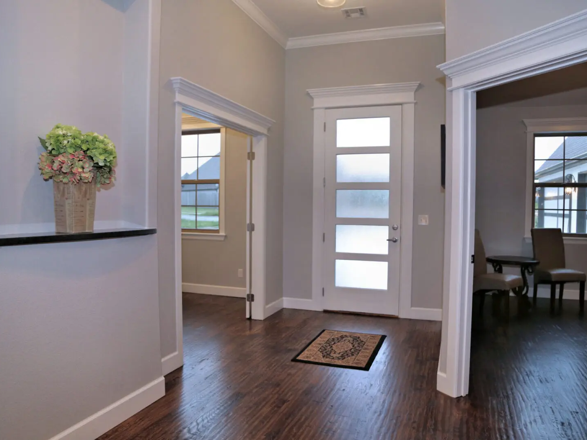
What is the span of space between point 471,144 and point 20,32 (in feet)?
8.54

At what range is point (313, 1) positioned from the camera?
13.7 feet

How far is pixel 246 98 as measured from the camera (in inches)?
168

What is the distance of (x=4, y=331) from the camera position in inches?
75.0

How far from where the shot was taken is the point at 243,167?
5.70 meters

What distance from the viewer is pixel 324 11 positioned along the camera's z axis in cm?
443

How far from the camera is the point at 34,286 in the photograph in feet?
6.70

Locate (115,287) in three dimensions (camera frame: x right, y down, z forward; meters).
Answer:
(-1.00, 0.38, 2.49)

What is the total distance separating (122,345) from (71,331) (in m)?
0.38

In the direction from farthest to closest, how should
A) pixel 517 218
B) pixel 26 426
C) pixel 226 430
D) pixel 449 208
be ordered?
pixel 517 218, pixel 449 208, pixel 226 430, pixel 26 426

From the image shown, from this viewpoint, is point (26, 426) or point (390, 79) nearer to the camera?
point (26, 426)

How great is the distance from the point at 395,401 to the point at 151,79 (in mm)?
2586

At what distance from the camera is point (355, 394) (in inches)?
114

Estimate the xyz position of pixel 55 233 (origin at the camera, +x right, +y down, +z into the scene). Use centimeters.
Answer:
(-124, 7, 231)

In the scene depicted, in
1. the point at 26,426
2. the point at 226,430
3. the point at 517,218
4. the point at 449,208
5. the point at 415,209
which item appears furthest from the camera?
the point at 517,218

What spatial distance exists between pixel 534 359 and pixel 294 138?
130 inches

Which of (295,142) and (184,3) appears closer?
(184,3)

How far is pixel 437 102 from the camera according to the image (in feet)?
15.4

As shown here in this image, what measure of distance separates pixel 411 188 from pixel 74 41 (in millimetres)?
3457

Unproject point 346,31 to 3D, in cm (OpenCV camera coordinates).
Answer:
(60, -210, 490)

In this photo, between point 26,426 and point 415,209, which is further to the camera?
point 415,209

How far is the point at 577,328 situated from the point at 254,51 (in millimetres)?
4313

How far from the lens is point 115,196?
9.39 ft
